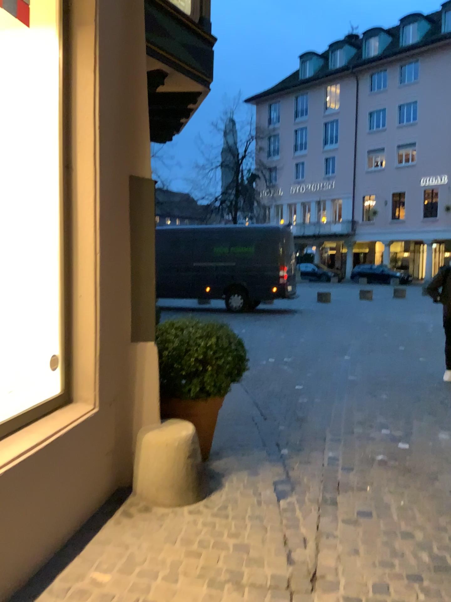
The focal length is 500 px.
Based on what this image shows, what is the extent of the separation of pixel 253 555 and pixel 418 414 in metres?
2.79

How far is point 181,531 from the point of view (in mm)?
2570

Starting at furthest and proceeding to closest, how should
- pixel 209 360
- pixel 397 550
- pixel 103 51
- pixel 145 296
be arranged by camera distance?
pixel 209 360 → pixel 145 296 → pixel 103 51 → pixel 397 550

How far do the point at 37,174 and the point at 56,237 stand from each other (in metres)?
0.34

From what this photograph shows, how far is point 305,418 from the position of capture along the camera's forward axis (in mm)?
4562

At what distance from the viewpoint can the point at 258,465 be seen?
3.53m

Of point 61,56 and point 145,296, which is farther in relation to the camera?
point 145,296

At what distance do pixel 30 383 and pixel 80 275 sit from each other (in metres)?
0.63

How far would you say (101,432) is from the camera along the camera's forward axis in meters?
2.77

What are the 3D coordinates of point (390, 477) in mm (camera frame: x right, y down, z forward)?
(1094, 1209, 3318)

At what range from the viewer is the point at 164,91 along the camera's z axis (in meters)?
4.55

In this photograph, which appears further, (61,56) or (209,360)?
(209,360)

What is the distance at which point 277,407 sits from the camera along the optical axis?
489 centimetres

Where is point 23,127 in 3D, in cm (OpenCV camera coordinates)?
(-104, -87, 260)

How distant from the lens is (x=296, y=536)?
258 centimetres

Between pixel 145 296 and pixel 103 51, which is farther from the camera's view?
pixel 145 296

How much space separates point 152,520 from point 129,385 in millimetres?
754

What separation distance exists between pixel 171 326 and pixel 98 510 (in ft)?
4.12

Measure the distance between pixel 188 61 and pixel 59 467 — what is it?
3.54 m

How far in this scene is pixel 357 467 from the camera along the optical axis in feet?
11.4

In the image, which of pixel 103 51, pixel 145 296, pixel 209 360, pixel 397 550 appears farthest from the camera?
pixel 209 360

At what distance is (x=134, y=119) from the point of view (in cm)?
288

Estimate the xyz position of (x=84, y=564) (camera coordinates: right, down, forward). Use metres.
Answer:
(-0.62, 1.20, 2.24)
